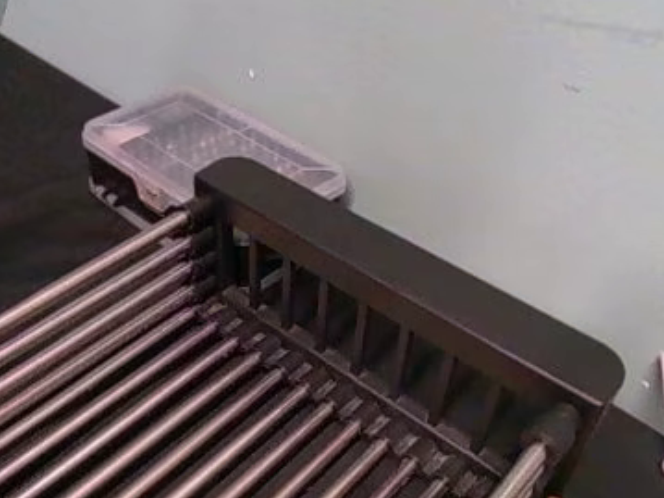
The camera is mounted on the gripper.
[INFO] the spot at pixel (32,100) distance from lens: 59.1 centimetres
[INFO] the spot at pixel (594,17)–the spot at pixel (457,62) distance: 7.0 centimetres
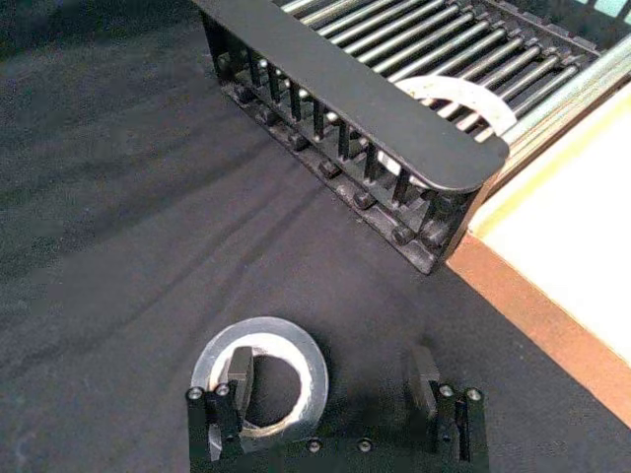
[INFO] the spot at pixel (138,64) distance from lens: 32.1 centimetres
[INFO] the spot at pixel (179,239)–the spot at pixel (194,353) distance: 7.1 centimetres
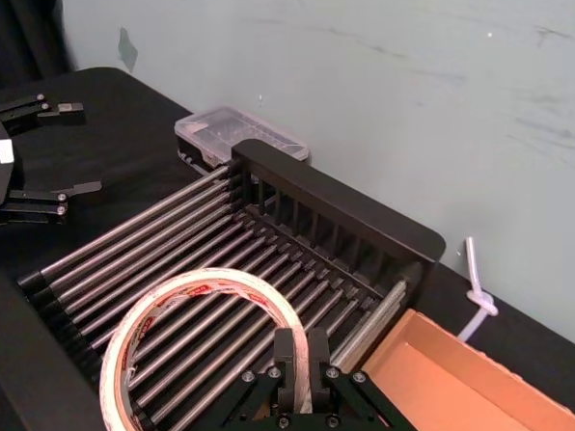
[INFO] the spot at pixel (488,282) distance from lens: 36.2 centimetres
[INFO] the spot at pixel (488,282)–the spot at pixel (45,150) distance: 56.2 centimetres
